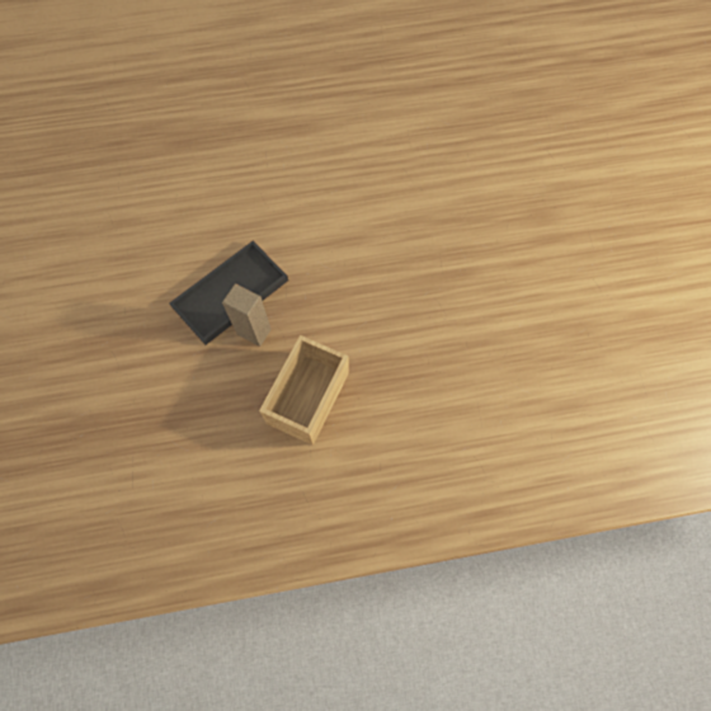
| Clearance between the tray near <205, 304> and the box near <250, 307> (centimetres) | 0.5 cm |
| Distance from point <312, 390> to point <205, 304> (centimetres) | 14.0 cm |
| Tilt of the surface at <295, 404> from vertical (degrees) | 90 degrees |
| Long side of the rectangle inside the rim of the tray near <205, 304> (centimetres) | 9.8 cm |
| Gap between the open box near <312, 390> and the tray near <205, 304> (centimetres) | 6.9 cm |
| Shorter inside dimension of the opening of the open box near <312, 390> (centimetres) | 4.0 cm |
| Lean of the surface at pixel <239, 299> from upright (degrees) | 90 degrees |
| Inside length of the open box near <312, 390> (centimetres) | 6.9 cm |
